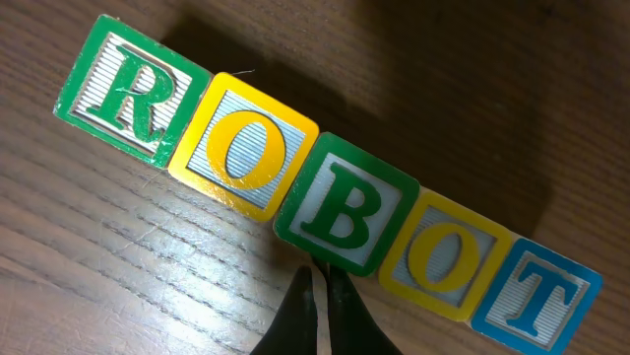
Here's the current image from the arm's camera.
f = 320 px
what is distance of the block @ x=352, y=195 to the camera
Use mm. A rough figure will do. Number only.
83
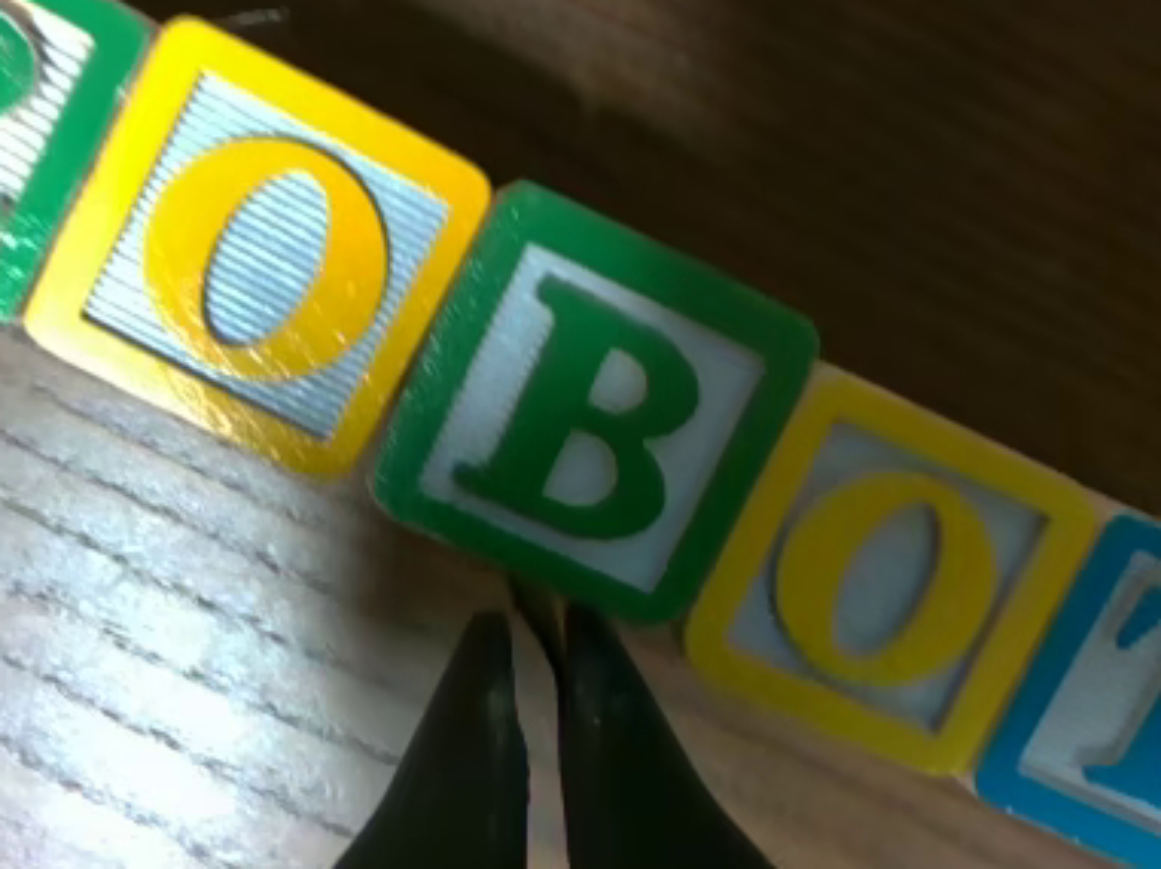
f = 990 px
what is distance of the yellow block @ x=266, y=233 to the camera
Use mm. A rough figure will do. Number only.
81
